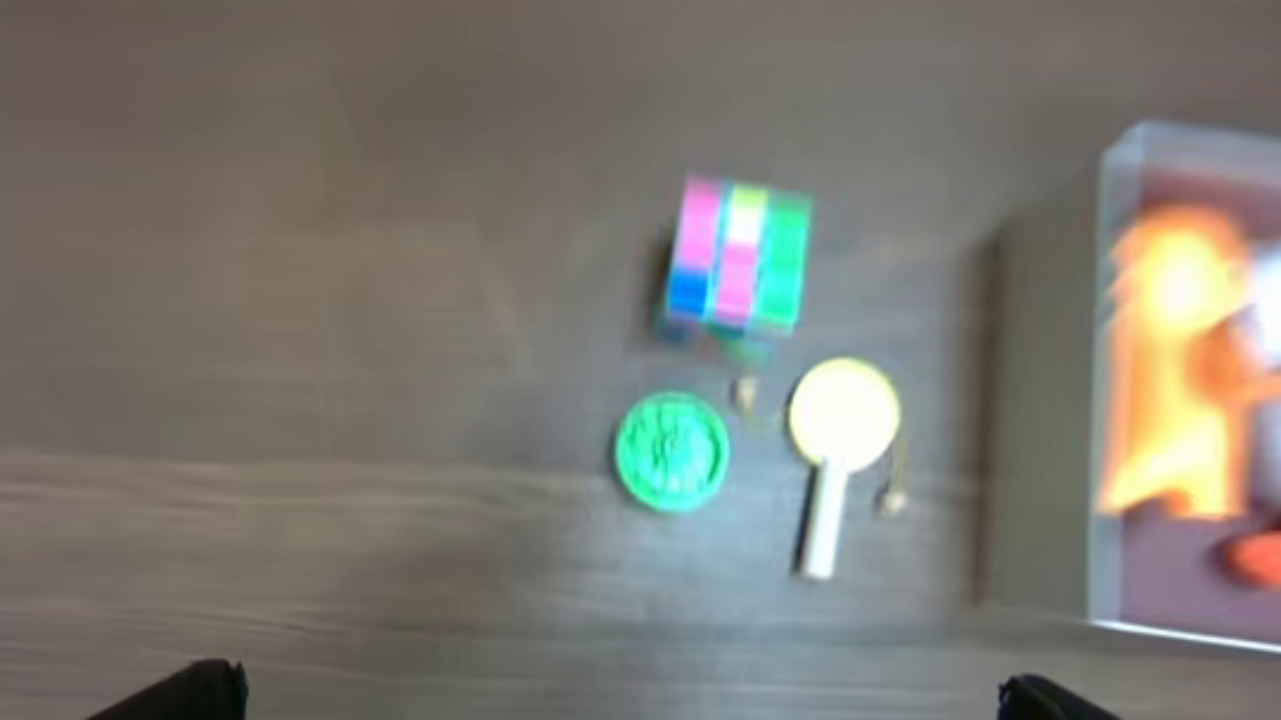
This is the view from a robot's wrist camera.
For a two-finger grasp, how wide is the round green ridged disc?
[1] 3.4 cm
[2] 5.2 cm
2
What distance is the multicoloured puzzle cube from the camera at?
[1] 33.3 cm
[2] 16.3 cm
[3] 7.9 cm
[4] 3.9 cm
1
